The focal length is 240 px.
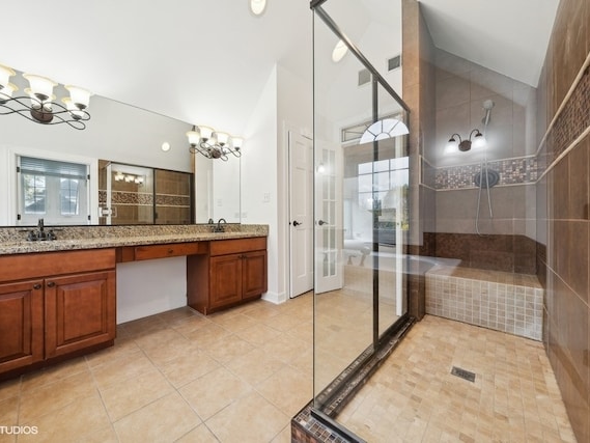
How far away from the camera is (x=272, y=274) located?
2783 millimetres

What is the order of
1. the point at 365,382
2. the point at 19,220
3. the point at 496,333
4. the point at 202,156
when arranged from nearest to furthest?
the point at 365,382, the point at 19,220, the point at 496,333, the point at 202,156

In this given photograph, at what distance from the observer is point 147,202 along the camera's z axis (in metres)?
2.31

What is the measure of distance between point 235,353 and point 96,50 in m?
2.63

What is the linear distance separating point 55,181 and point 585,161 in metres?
3.09

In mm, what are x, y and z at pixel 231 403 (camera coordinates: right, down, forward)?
(-342, 965, 1248)

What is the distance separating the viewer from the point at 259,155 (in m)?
2.87

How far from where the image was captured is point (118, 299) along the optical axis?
6.86ft

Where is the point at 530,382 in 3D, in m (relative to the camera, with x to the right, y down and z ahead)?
(1.33, 0.91, 1.44)

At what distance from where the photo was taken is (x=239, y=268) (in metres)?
2.52

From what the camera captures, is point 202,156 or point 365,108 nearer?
point 365,108

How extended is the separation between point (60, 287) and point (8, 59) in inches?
68.3

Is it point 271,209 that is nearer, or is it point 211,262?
point 211,262

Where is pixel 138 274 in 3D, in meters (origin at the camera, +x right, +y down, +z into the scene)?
(-1.52, 0.51, 2.21)

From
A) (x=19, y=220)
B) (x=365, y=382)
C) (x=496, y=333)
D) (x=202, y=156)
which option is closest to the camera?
(x=365, y=382)

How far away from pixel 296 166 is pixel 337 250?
47.5 inches

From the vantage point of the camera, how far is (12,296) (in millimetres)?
1270

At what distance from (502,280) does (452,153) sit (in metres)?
1.36

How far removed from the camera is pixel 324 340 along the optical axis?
1.46m

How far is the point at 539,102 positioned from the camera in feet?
6.09

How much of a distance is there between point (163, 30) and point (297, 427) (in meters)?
2.98

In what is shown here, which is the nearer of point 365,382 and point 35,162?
point 365,382

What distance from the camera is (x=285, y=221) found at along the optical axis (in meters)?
2.81
